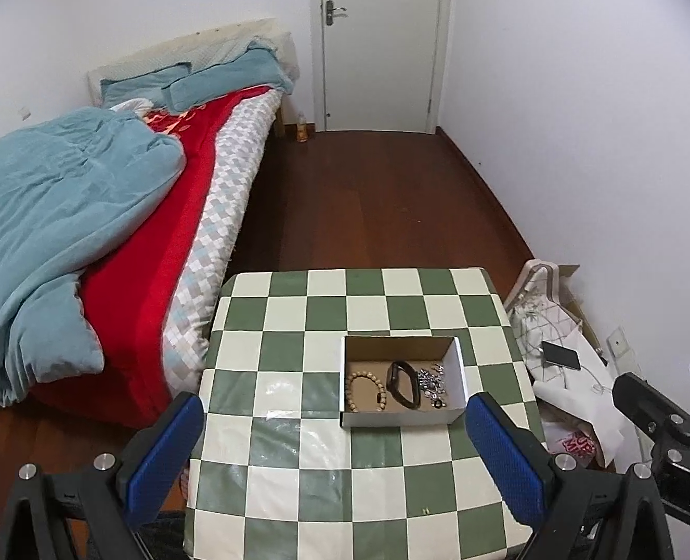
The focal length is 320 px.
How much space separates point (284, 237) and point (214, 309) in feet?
2.677

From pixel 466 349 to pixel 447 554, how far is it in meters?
0.350

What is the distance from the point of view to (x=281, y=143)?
6.951 ft

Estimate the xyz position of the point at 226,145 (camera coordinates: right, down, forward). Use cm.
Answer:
(-42.4, -49.8, 103.4)

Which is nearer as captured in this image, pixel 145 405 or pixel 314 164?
pixel 145 405

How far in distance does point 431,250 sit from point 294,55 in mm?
1599

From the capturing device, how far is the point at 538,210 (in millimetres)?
1191

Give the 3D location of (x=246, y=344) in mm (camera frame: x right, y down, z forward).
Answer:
(-171, 112, 531)

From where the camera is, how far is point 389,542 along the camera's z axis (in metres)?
0.320

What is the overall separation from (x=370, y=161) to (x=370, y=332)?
5.263 ft

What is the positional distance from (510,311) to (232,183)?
3.137 ft

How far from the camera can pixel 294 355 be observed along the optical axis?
521 mm

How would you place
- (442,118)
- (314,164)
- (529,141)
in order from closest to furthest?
(529,141) → (314,164) → (442,118)

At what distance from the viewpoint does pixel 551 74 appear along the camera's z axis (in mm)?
883

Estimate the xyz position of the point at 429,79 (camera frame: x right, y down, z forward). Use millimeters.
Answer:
(623, -1475, 1943)

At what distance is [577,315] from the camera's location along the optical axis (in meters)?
0.896

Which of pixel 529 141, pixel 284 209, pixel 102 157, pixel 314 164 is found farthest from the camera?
pixel 314 164

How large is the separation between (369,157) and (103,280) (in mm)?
1757

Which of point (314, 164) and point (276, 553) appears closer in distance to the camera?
point (276, 553)

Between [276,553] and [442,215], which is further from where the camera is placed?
[442,215]

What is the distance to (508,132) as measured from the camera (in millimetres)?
1329

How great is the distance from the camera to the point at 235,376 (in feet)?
1.604

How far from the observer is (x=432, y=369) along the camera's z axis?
505 mm
